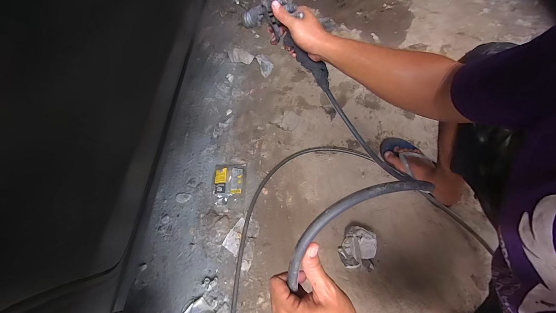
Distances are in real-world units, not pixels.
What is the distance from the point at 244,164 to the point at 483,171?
2.224ft

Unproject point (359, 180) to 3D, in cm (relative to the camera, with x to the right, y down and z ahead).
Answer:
(28.2, 8.4, 82.2)

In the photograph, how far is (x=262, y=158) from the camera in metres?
0.905

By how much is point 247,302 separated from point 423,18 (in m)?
1.489

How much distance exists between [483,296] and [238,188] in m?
0.783

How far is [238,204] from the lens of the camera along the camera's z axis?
32.56 inches

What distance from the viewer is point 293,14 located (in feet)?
1.587

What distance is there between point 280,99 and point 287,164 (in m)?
0.318

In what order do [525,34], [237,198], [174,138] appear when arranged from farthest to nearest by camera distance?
[525,34] → [174,138] → [237,198]

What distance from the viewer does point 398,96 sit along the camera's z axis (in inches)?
17.09

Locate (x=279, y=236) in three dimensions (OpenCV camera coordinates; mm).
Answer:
(5, 260, 771)

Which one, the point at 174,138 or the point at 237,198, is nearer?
the point at 237,198

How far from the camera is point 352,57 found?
463 mm

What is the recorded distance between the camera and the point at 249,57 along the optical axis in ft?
3.807

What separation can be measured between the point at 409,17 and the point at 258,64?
827mm

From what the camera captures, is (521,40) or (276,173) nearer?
(276,173)

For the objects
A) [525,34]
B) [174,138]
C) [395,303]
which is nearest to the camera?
[395,303]

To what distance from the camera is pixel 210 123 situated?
1000mm

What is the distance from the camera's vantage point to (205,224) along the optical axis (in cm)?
80.2

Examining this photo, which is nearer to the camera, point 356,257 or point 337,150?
point 356,257

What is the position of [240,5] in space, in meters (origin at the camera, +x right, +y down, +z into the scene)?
(-0.222, -0.903, 1.417)

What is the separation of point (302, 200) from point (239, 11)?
117.0cm

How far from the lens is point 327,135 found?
0.917 m
